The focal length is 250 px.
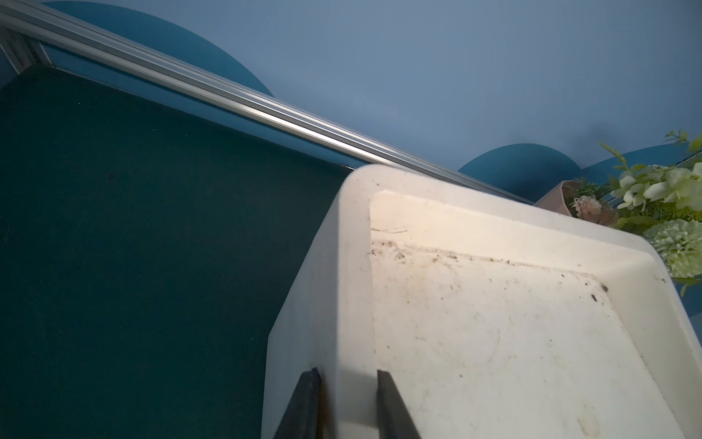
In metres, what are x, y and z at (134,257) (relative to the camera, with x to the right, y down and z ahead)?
(-0.257, 0.024, 0.297)

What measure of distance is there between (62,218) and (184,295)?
0.163m

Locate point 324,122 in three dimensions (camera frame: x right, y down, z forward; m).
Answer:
(-0.040, -0.189, 0.439)

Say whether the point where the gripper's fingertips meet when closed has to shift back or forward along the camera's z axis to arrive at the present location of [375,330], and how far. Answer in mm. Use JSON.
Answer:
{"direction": "forward", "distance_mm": 33}

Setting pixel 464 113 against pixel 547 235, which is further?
pixel 464 113

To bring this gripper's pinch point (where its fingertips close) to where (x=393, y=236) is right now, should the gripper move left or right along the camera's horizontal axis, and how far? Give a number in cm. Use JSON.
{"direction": "right", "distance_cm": 2.8}

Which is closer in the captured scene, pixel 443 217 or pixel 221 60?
pixel 443 217

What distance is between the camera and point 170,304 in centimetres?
28.9

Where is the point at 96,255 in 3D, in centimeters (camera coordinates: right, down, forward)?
(-28.9, 2.0, 28.4)

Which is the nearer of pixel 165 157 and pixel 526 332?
pixel 526 332

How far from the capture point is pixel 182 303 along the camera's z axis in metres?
0.294

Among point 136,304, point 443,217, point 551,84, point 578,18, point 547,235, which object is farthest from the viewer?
point 551,84

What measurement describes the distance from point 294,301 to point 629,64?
22.46 inches

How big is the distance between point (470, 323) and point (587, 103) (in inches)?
20.10

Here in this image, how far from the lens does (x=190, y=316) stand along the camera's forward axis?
0.291 metres

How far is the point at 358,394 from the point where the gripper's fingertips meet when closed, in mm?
16

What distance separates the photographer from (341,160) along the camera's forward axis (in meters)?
0.493

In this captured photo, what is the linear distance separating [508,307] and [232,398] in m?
0.285

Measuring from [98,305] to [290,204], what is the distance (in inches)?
10.06

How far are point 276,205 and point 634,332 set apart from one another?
41.7cm

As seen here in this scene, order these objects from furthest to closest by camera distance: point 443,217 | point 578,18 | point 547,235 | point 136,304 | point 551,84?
point 551,84 → point 578,18 → point 136,304 → point 547,235 → point 443,217

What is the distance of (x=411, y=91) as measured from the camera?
0.421 m

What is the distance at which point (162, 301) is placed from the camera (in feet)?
0.945

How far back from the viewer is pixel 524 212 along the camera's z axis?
0.150 metres

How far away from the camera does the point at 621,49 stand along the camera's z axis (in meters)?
0.350

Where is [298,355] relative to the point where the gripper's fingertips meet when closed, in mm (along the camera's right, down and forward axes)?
(-26, 8, 35)

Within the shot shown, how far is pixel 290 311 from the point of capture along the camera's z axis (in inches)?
6.52
